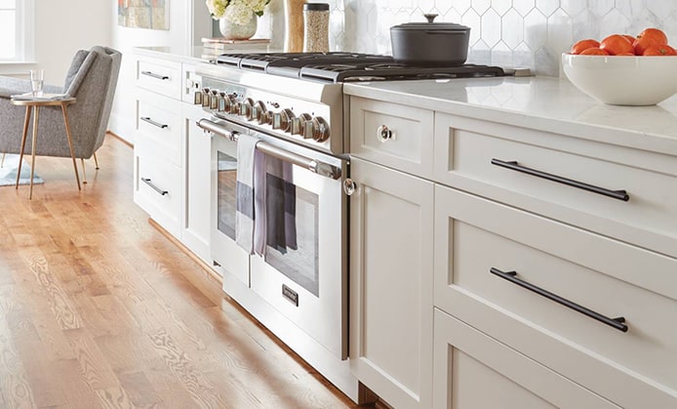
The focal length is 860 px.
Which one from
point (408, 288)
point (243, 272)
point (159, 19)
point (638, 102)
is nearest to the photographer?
point (638, 102)

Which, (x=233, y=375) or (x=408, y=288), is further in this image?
(x=233, y=375)

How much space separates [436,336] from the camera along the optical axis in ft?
6.43

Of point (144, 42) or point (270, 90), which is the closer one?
point (270, 90)

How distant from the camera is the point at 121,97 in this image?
7.77 meters

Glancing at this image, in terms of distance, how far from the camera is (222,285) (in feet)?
11.5

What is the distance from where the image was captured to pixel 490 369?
1.78 meters

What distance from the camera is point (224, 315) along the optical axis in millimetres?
3197

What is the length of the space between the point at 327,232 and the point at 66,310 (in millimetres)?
1316

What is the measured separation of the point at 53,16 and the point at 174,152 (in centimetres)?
449

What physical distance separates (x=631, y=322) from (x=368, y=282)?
3.11 feet

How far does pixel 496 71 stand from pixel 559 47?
0.19m

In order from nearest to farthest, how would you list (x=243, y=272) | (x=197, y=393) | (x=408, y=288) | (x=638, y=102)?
(x=638, y=102), (x=408, y=288), (x=197, y=393), (x=243, y=272)

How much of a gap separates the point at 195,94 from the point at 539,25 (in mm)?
1459

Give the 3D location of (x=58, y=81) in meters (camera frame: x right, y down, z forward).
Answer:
(-2.60, -1.14, 7.98)

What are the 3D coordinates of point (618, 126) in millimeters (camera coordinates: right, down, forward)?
(453, -126, 1388)

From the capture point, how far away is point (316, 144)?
7.85ft

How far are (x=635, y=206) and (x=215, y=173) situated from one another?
2.26m

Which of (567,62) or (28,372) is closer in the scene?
(567,62)

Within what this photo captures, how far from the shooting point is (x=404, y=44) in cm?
255

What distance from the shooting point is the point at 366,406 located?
2.43 m

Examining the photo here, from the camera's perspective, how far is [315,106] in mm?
2375

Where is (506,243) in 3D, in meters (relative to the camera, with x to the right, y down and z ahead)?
(0.33, 0.08, 1.70)
